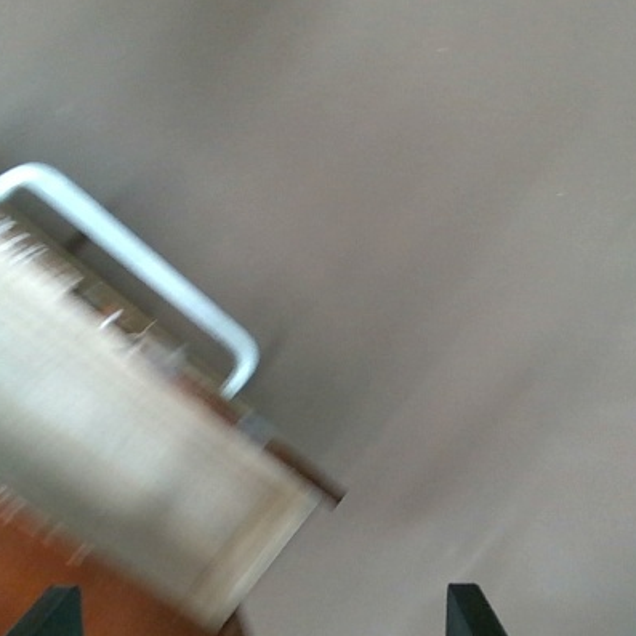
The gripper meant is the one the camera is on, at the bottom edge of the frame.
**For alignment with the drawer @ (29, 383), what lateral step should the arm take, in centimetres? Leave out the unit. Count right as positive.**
-15.2

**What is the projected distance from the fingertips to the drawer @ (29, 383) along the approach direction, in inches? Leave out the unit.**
8.1

